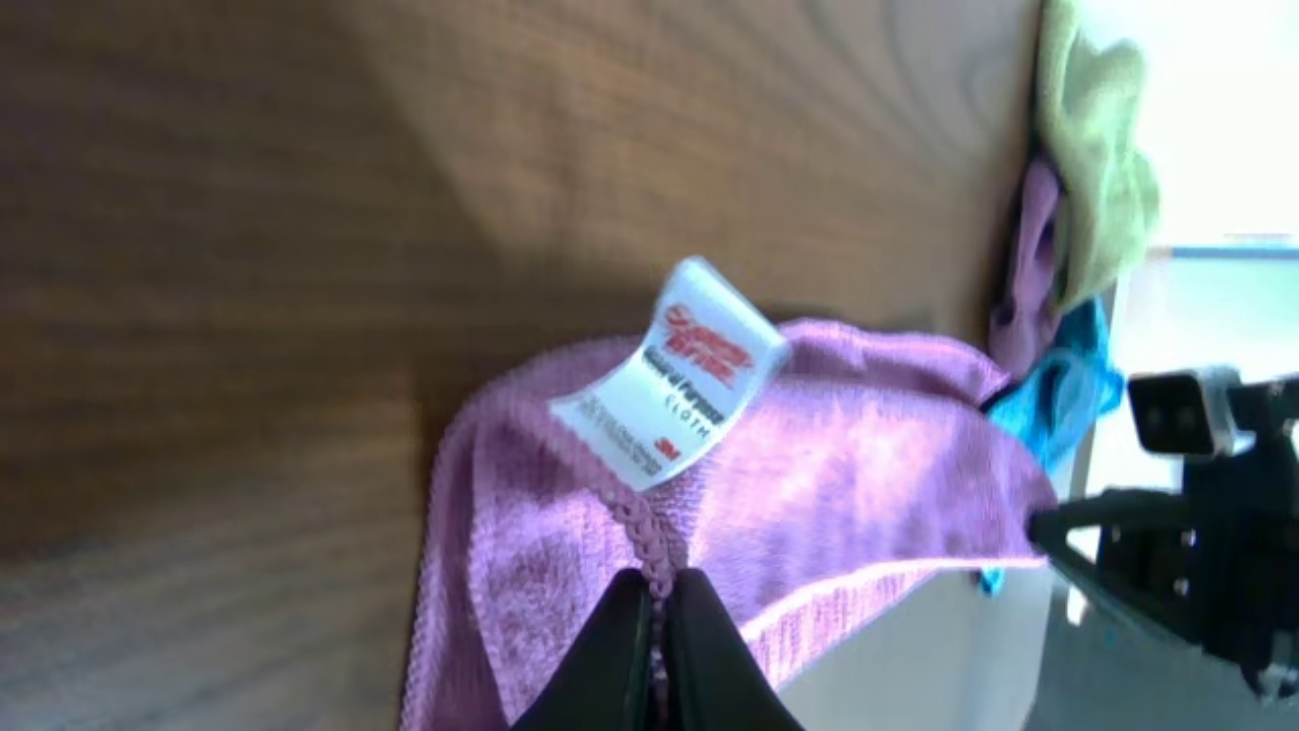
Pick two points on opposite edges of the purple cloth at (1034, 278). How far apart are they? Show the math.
Real size ≈ 13.2 cm
Endpoints: (1012, 376), (1058, 180)
Size in pixels = √((1058 - 1012)² + (376 - 180)²) = 201 px
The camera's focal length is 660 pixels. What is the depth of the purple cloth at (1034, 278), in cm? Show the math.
Depth = focal length · real size / size in pixels = 660 · 13.2 / 201 = 43.3 cm
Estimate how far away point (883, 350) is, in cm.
26.8
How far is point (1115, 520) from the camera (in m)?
0.291
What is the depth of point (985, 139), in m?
0.366
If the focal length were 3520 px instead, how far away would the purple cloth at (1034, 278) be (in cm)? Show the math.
Depth = focal length · real size / size in pixels = 3520 · 13.2 / 201 = 231.2 cm
